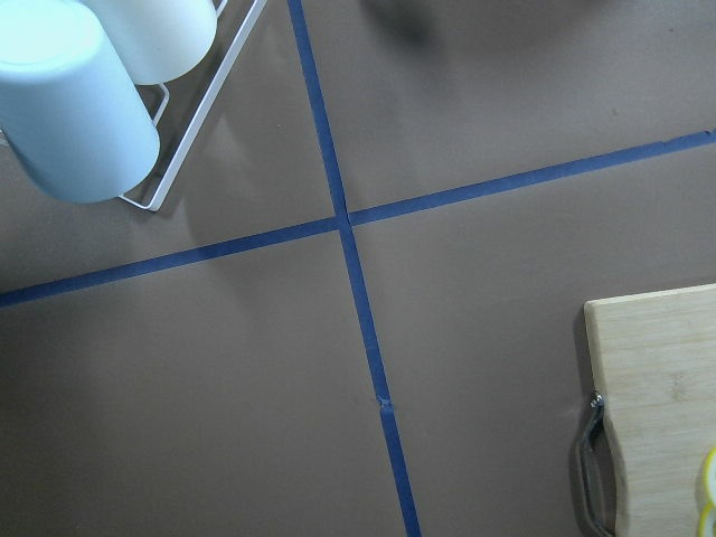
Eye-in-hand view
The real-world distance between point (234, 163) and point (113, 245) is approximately 0.106 m.
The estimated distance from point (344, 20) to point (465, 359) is 0.258 m.
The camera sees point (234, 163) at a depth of 0.375 m.
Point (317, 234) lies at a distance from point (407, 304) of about 0.082 m.
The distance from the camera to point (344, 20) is 0.376 m.
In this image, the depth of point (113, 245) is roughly 0.377 m.
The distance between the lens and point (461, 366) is 0.364 m.
